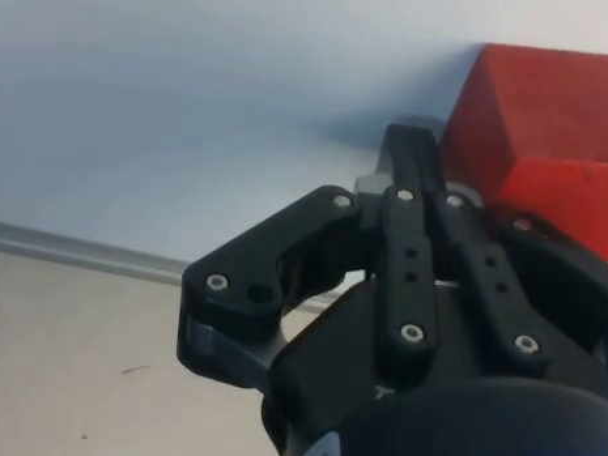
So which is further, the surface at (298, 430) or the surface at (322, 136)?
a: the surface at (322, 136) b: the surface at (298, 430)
a
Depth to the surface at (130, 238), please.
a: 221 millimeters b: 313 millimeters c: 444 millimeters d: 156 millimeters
b
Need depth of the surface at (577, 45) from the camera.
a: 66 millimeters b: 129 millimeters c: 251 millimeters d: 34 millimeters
c
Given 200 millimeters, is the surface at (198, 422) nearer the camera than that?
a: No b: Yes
a
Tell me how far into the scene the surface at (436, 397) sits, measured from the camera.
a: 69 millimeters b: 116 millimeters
b
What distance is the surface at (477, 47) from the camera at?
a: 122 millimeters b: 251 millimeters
b
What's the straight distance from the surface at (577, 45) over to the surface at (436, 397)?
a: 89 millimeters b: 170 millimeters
b
